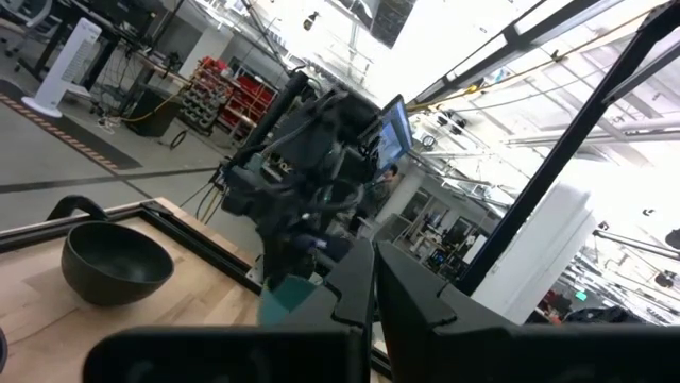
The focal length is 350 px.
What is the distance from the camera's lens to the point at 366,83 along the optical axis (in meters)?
4.825

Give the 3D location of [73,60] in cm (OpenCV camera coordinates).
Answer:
(-230.7, -115.1, 291.3)

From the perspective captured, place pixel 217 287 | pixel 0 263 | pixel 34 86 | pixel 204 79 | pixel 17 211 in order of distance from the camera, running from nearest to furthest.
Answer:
pixel 0 263
pixel 217 287
pixel 17 211
pixel 34 86
pixel 204 79

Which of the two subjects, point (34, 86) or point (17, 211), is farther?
point (34, 86)

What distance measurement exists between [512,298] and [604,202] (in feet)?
4.582

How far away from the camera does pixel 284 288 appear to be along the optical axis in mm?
417

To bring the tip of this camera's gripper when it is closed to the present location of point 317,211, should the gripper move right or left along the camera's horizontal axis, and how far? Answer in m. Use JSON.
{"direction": "left", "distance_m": 0.040}

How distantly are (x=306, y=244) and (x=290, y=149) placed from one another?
0.114m

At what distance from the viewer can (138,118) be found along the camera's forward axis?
3.672 m

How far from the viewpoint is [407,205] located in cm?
483.8

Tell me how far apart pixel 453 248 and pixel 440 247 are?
6.84 inches

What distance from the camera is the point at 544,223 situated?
148.04 inches

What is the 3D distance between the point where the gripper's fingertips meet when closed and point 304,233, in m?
0.298

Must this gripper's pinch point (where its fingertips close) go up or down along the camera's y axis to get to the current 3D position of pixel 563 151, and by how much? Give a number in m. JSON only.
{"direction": "up", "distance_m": 0.115}

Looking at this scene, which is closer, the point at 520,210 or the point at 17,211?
the point at 520,210

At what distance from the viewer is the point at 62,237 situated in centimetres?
54.7

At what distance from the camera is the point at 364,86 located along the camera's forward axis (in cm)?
485.6

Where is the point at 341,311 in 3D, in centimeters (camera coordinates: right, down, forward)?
(0.0, 2.1, 6.3)

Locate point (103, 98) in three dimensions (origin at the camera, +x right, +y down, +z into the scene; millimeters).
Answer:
(-2543, -1020, 3614)

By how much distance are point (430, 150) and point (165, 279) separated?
485.8 cm

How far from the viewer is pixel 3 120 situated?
2348 millimetres

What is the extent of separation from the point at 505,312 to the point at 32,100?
4.973 metres

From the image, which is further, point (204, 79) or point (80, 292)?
point (204, 79)

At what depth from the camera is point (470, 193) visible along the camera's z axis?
4.891 m

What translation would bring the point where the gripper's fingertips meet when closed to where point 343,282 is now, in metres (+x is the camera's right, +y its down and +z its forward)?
(-0.010, 0.000, -0.035)

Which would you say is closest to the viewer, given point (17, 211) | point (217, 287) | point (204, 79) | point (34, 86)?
point (217, 287)
